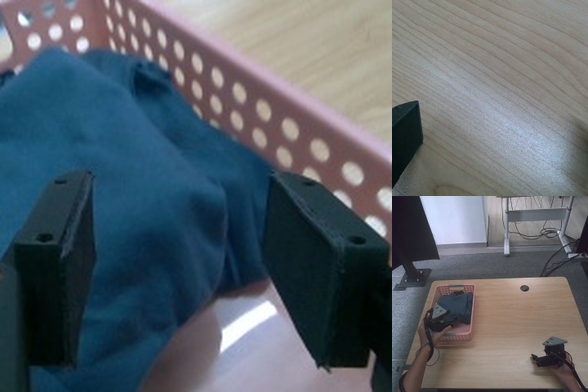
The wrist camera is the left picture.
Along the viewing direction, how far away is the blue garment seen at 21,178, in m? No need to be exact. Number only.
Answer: 0.19
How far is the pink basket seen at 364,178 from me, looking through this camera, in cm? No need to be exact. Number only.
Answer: 16
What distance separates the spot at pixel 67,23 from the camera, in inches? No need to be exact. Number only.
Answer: 10
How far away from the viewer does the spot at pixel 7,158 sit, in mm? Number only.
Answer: 190
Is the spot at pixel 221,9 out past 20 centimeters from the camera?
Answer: yep
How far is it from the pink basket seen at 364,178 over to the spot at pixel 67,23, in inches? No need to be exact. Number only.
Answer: 8
